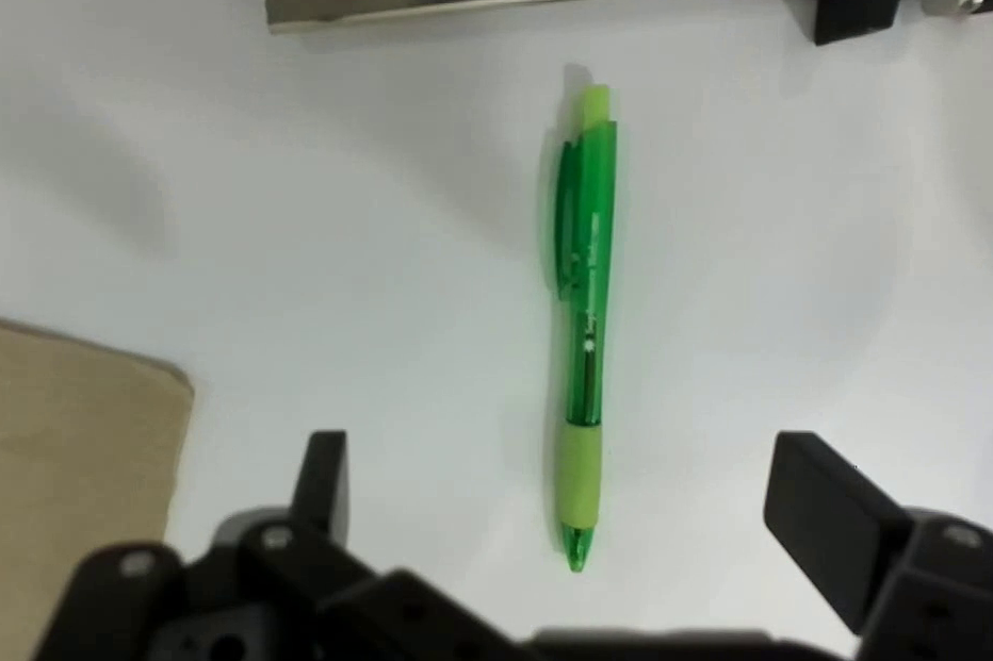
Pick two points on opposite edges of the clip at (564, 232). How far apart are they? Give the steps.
Real size ≈ 4.1 cm
Opposite edges: (561, 300), (569, 142)
Size in the image = sqrt((569 - 561)^2 + (300 - 142)^2) = 158 px
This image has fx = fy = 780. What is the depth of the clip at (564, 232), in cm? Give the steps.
Depth = focal length * real size / size in the image = 780 * 4.1 / 158 = 20.2 cm
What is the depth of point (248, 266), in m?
0.209
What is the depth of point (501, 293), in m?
0.214
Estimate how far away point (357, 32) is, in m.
0.189
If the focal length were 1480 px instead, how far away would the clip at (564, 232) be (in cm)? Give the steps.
Depth = focal length * real size / size in the image = 1480 * 4.1 / 158 = 38.4 cm
